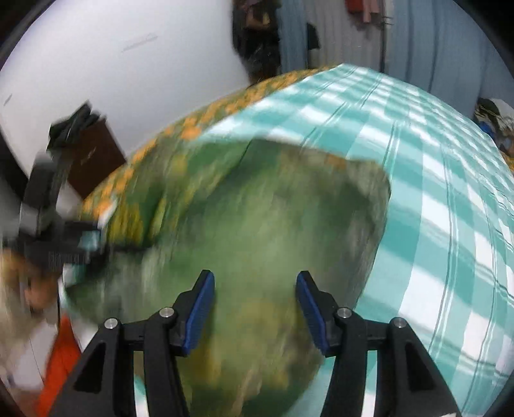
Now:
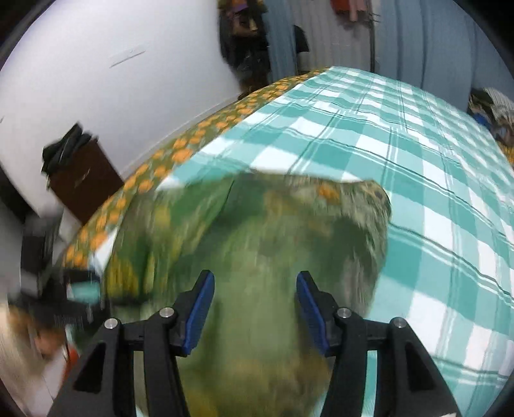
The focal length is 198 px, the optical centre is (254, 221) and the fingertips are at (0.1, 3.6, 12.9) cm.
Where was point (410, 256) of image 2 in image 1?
[409, 234]
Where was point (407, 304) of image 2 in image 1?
[406, 278]
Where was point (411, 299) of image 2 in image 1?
[410, 274]
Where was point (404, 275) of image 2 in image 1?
[403, 250]
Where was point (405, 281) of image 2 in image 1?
[404, 256]
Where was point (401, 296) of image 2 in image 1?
[401, 271]
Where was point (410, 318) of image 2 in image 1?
[409, 295]
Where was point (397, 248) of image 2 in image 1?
[396, 224]
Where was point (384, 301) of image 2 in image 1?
[383, 275]
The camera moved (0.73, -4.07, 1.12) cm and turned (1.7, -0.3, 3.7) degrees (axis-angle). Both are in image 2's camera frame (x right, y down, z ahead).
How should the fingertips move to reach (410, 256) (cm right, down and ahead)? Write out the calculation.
In image 1: (409, 234)
Lens distortion: too large to triangulate
Estimated depth ~ 22.0 cm
Right of the camera ~ 23.2 cm
Down from the camera ~ 5.2 cm
Offset = (right, down, depth) - fingertips = (23.2, 5.2, 22.0) - (0.1, 3.6, 12.9) = (23.1, 1.6, 9.1) cm
Would the fingertips close on that exact spot? no
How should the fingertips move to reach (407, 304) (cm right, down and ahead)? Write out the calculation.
In image 1: (406, 278)
Lens distortion: too large to triangulate
Estimated depth ~ 18.3 cm
Right of the camera ~ 20.1 cm
Down from the camera ~ 10.9 cm
Offset = (right, down, depth) - fingertips = (20.1, 10.9, 18.3) - (0.1, 3.6, 12.9) = (20.0, 7.3, 5.4) cm
Would the fingertips close on that exact spot? no
